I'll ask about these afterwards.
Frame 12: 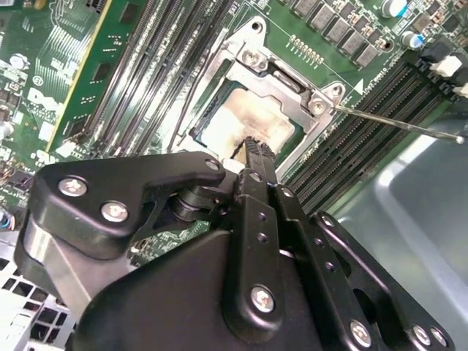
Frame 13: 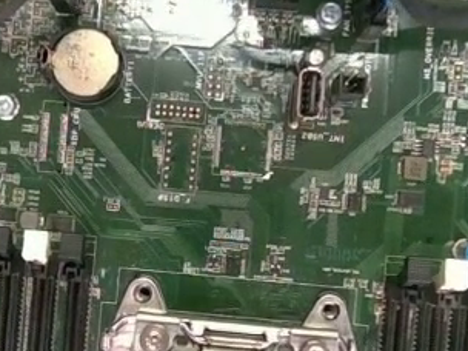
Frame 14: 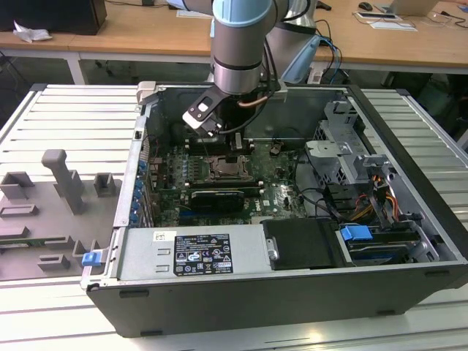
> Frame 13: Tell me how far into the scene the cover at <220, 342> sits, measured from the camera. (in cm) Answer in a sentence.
Its depth is about 17.6 cm.
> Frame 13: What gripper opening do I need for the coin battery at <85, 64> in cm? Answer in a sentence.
I'd put it at 2.1 cm.
